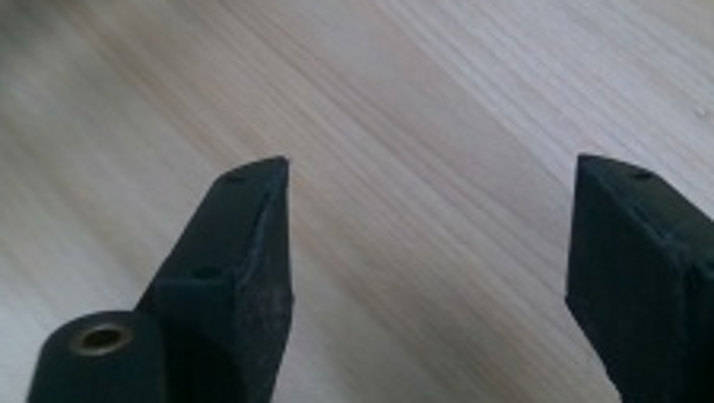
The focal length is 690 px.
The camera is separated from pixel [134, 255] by 13.7cm.
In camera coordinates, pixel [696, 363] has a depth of 7.1cm.
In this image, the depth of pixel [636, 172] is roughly 9.0cm.
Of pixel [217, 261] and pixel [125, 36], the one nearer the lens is pixel [217, 261].
